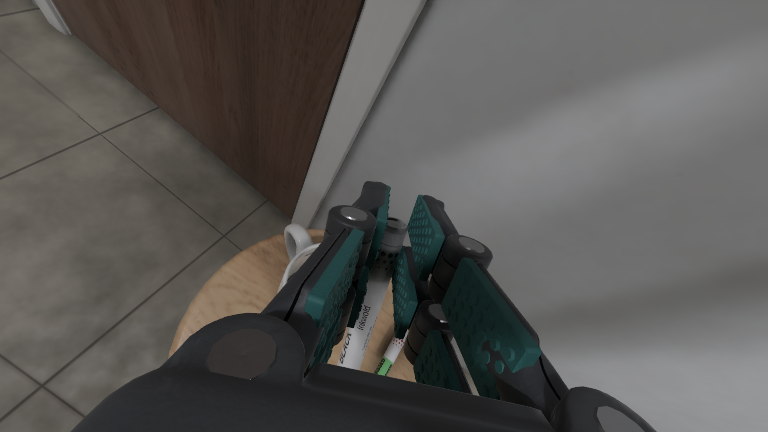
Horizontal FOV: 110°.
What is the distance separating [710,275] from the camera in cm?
27.4

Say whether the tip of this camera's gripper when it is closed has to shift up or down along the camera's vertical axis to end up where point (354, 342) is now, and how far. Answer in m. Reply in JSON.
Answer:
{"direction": "down", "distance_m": 0.060}

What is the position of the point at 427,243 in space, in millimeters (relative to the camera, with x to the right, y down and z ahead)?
(16, 10, 98)

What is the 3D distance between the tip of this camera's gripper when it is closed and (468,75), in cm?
22.6

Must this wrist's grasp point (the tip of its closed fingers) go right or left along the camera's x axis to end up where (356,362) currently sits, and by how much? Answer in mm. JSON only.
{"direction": "left", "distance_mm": 20}

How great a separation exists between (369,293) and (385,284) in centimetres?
1.0

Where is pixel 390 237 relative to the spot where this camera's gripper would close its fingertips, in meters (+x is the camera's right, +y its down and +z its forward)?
(0.000, -0.005, 0.007)

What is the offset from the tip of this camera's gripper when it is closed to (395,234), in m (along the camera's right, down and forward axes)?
(0.002, -0.007, 0.006)

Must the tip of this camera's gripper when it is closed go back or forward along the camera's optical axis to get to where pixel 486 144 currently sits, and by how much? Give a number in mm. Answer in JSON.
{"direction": "forward", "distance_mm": 181}

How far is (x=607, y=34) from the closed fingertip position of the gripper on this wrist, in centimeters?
23.2

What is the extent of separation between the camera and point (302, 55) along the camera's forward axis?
0.37 meters

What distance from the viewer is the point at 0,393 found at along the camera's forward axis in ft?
1.58

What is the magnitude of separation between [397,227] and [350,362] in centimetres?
9.5

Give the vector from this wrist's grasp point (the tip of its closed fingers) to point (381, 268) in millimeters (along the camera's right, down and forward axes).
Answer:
(-5, 12, 13)

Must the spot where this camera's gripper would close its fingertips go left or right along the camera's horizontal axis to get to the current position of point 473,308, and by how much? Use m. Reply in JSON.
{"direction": "right", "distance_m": 0.021}

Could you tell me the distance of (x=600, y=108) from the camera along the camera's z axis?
0.759ft

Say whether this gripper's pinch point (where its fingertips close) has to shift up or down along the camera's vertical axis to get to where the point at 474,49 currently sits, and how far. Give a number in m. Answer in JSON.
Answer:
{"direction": "up", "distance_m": 0.171}

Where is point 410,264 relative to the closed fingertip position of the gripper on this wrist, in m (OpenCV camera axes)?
(0.009, 0.007, 0.001)

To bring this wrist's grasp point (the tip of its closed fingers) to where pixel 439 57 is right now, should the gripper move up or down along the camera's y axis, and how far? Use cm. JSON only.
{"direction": "up", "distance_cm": 17.6}
